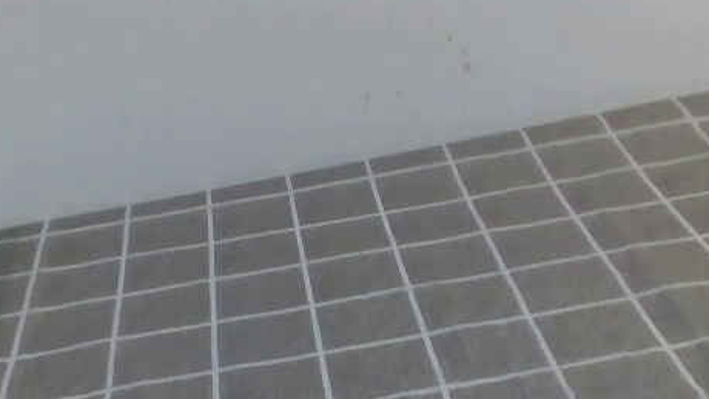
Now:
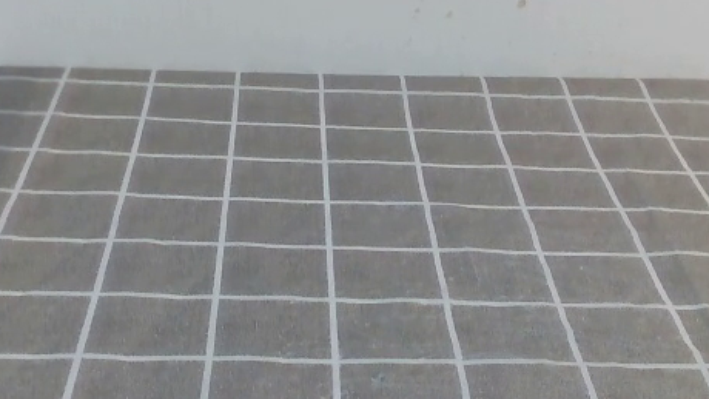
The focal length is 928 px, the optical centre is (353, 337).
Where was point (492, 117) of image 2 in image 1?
[460, 184]
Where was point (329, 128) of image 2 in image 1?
[303, 229]
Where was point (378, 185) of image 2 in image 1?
[359, 278]
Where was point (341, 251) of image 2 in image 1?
[333, 355]
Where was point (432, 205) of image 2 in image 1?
[415, 288]
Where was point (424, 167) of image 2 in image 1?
[401, 249]
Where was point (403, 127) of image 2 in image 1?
[375, 212]
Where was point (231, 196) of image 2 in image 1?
[219, 319]
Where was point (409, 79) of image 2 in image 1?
[373, 162]
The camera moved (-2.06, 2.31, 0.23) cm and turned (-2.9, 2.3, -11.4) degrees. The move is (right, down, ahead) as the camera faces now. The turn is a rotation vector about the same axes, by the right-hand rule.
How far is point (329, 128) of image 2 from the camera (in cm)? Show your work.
In image 1: (303, 229)
Lens distortion: small
Without the rotation = (303, 229) rotated by (2.9, -2.3, 11.4) degrees = (293, 169)
Disparity in y = 169 − 128 = 41 px
Pixels from centre = 169 − 337 = -168 px
Depth = (focal length × move down − pixels from centre × move ahead) ÷ disparity = (928 × 2.31 − (-168) × 0.23) ÷ 41 = (2143.68 − (-38.64)) ÷ 41 = 2182.32 ÷ 41 = 53.2 cm
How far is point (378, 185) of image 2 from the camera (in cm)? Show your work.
In image 1: (359, 278)
Lens distortion: small
Without the rotation = (359, 278) rotated by (2.9, -2.3, 11.4) degrees = (338, 230)
Disparity in y = 230 − 185 = 45 px
Pixels from centre = 230 − 337 = -107 px
Depth = (focal length × move down − pixels from centre × move ahead) ÷ disparity = (928 × 2.31 − (-107) × 0.23) ÷ 45 = (2143.68 − (-24.61)) ÷ 45 = 2168.29 ÷ 45 = 48.2 cm
